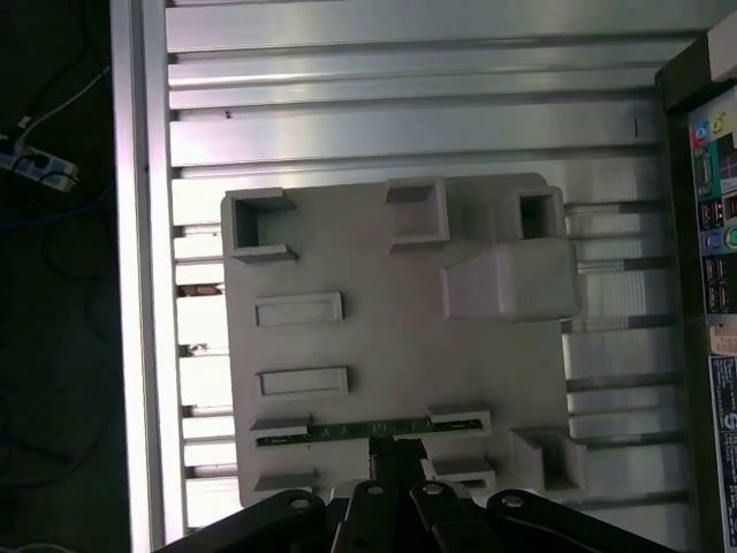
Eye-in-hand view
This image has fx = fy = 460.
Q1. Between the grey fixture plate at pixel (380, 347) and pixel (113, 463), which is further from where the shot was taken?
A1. pixel (113, 463)

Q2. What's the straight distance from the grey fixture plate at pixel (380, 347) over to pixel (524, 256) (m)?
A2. ~0.15 m

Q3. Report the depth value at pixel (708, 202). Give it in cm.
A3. ~28 cm

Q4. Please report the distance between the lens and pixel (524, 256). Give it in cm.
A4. ~16 cm

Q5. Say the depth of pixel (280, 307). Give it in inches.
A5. ~11 in

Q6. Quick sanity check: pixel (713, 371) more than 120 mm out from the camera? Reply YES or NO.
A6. YES

